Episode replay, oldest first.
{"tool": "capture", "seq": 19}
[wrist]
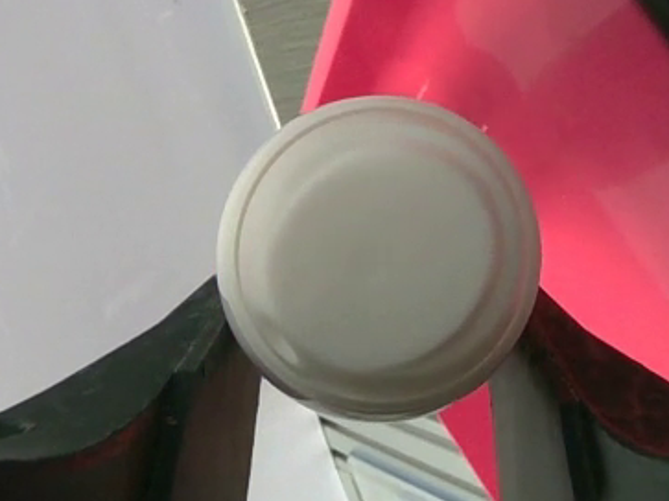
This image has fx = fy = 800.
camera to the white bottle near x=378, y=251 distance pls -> 10.0 cm
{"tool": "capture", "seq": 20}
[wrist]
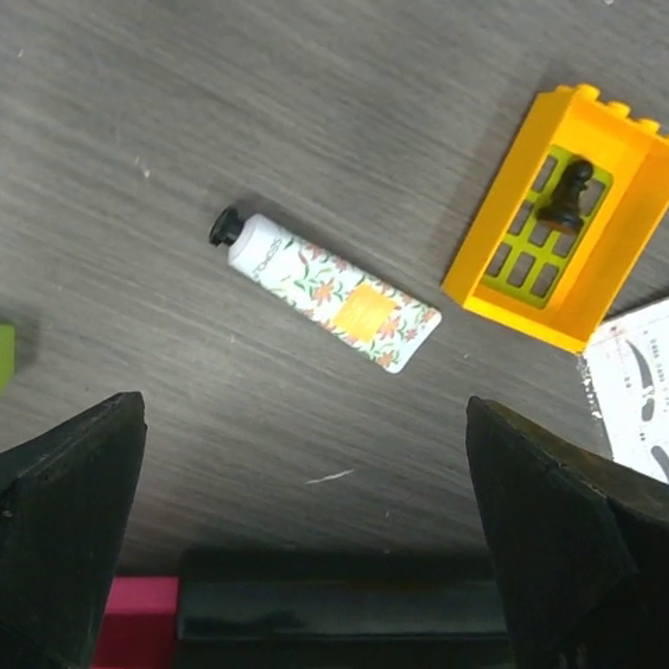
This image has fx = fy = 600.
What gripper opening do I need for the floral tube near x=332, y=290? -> 3.1 cm
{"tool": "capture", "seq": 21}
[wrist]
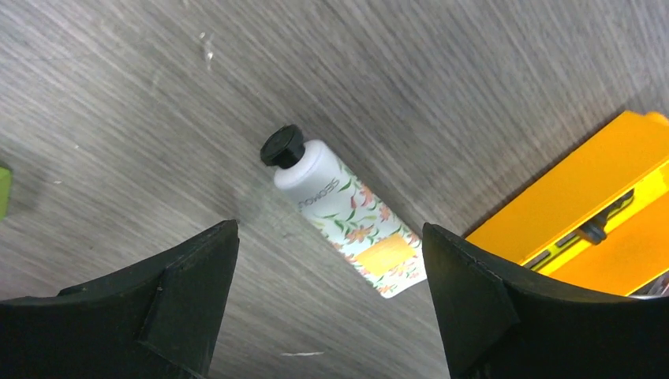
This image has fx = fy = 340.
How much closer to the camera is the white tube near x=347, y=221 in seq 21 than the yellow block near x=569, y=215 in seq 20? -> 12.4 cm
